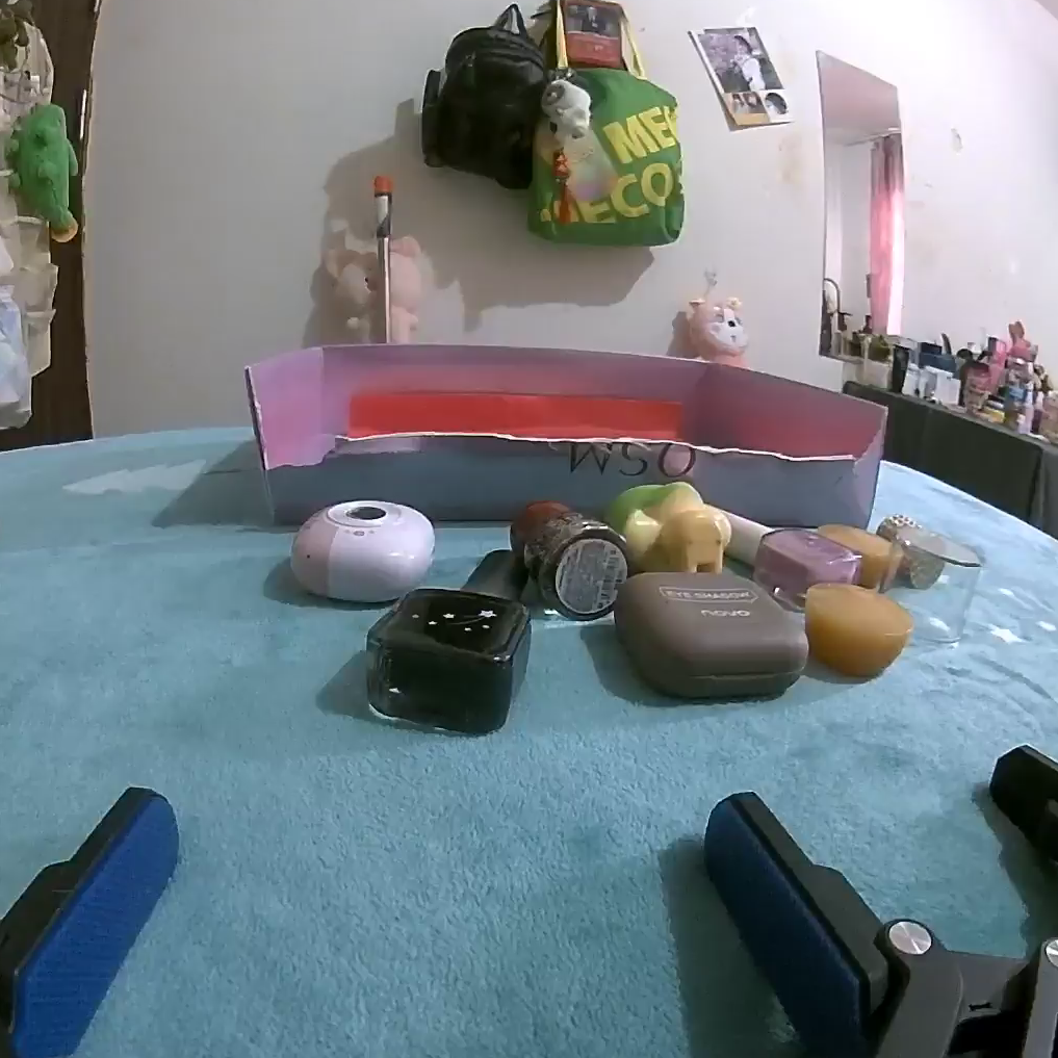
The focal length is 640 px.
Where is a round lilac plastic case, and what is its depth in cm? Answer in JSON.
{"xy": [363, 552], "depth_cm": 19.6}
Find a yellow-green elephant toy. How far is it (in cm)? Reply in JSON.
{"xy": [668, 530], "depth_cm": 20.5}
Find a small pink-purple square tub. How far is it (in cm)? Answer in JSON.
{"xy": [808, 566], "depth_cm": 20.0}
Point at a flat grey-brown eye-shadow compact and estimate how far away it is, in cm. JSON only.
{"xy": [710, 634], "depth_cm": 15.1}
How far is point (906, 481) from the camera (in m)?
0.439
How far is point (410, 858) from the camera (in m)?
0.109
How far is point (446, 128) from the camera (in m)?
0.981
